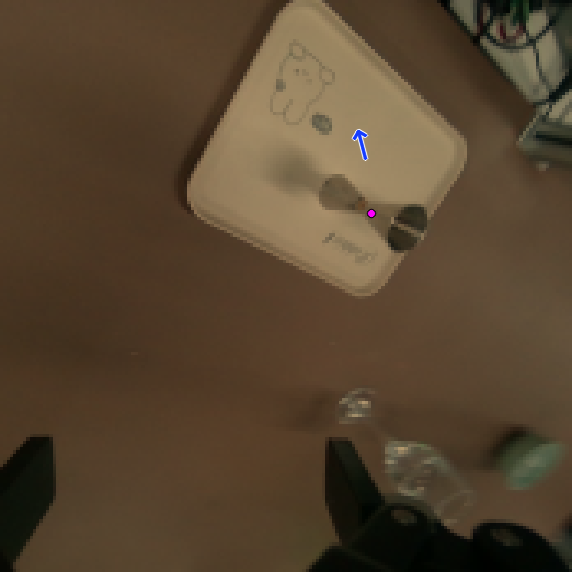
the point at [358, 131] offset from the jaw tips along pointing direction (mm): 345
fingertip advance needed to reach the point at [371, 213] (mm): 296
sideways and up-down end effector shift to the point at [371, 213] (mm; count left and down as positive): -159, -112
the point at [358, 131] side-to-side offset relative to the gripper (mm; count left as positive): -159
